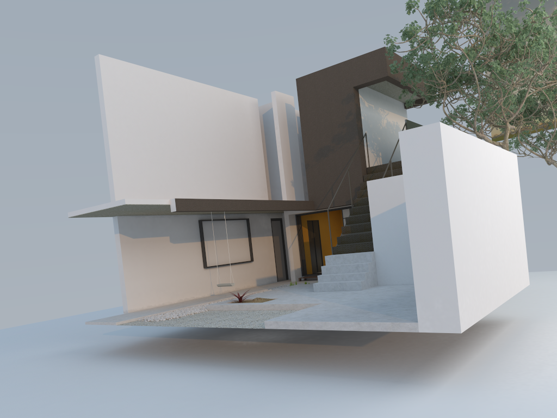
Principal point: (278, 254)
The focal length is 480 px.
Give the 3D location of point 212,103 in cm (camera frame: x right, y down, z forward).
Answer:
(-185, -422, 1347)

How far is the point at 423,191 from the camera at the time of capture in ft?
18.0

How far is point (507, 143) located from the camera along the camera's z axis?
412 inches

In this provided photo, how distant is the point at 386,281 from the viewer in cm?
1018

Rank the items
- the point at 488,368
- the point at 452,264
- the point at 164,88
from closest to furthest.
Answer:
the point at 452,264 < the point at 488,368 < the point at 164,88

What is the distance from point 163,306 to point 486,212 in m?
7.61

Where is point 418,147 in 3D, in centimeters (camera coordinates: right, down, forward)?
(160, -122, 547)

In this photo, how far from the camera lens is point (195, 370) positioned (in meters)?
7.66

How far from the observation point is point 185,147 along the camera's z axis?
41.1ft

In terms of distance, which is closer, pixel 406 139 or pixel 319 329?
pixel 406 139

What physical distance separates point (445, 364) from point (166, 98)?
936cm

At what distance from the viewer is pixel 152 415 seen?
5666 millimetres

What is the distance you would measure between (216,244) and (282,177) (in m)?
3.11

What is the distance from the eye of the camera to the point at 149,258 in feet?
37.2

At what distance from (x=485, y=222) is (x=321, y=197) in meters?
7.19

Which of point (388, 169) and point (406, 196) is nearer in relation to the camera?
point (406, 196)

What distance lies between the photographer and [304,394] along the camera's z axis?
19.1 feet

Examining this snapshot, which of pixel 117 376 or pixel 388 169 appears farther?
pixel 388 169

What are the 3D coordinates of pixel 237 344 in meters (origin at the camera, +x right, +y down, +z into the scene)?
(-0.79, 1.76, 9.35)

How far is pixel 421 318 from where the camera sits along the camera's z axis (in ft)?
18.4

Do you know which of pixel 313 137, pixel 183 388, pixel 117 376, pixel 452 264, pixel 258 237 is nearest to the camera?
pixel 452 264

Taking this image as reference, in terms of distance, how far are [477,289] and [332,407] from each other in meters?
2.38

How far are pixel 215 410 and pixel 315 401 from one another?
1.18m
